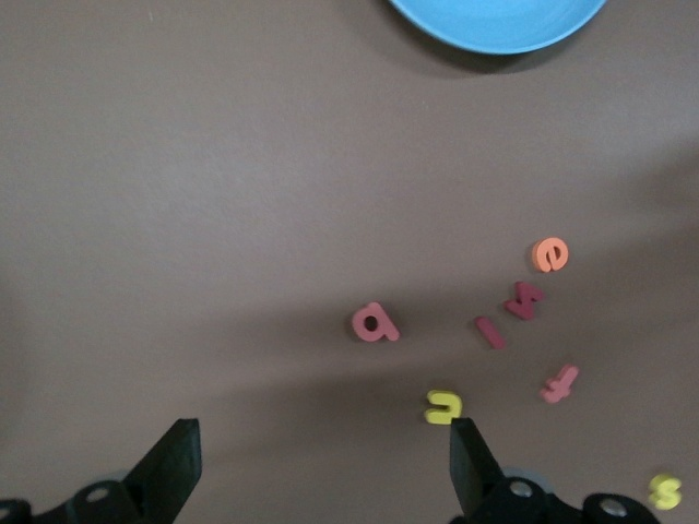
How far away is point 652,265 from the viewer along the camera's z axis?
333 millimetres

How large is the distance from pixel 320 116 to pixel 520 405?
0.263m

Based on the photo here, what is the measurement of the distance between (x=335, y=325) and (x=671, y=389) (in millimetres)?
280

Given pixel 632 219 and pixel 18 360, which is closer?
pixel 18 360

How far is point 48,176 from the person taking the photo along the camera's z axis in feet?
0.903

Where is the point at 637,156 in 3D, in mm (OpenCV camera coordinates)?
(221, -86, 326)

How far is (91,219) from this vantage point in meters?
0.280

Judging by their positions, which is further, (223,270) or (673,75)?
(673,75)

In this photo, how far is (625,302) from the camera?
33.2 cm

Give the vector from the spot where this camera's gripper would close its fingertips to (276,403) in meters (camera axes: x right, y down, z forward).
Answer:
(-0.044, 0.035, 0.137)

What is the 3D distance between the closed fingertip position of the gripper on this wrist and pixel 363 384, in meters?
0.148

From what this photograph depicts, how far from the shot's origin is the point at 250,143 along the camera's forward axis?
0.951 feet

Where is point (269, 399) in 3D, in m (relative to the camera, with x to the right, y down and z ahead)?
(-0.060, 0.094, 0.301)

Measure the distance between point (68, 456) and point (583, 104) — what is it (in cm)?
44.9

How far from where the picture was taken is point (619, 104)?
322 millimetres

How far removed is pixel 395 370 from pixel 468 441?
18.3 centimetres

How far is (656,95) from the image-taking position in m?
0.326

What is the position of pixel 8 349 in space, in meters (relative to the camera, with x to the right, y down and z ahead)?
(-0.228, 0.055, 0.278)

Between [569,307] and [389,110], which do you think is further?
[569,307]

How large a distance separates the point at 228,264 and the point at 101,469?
167mm

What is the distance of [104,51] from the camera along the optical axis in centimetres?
27.5

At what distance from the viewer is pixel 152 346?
289 mm

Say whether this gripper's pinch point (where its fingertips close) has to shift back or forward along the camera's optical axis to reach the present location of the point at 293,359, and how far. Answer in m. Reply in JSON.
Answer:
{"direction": "forward", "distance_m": 0.137}

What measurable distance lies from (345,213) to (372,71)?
0.102 metres

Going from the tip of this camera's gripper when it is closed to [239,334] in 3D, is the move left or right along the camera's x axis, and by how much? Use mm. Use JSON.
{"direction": "left", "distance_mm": 69}
